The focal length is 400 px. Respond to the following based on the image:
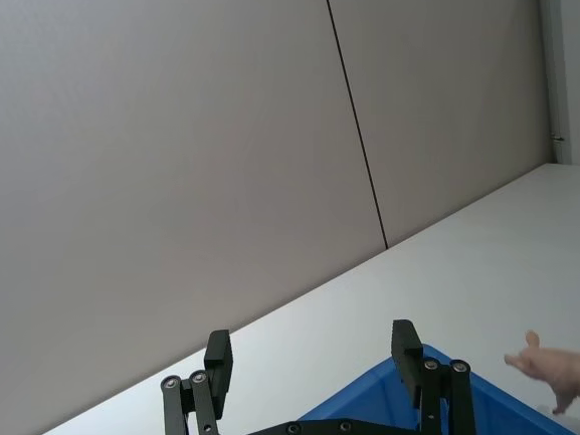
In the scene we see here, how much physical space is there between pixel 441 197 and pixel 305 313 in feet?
1.09

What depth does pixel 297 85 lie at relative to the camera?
53.2 centimetres

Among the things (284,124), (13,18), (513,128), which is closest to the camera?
(13,18)

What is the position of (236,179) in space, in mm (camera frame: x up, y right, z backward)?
(50, -69, -516)

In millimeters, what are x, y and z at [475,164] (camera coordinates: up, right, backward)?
(97, 339, -716)

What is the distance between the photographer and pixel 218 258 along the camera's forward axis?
1.713ft

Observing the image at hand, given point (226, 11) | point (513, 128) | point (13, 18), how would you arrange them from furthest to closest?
1. point (513, 128)
2. point (226, 11)
3. point (13, 18)

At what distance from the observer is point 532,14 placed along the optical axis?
0.71 m

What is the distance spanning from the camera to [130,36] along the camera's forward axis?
430 millimetres

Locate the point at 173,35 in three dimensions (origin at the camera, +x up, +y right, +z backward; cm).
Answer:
(21.1, -13.5, -45.1)

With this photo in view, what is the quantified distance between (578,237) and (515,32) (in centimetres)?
39.8

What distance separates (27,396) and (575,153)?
951 mm

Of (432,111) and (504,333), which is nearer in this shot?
(504,333)

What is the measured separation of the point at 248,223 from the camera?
1.752 ft

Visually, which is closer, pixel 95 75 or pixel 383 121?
pixel 95 75

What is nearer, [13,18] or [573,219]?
[13,18]

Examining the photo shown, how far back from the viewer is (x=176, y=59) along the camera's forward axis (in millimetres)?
457

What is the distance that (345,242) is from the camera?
0.61 m

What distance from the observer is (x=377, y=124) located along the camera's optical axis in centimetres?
60.1

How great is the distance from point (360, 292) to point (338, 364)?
137 millimetres

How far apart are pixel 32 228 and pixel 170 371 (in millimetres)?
234

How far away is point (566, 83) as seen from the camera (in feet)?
2.35

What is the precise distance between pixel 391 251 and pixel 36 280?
1.586 feet
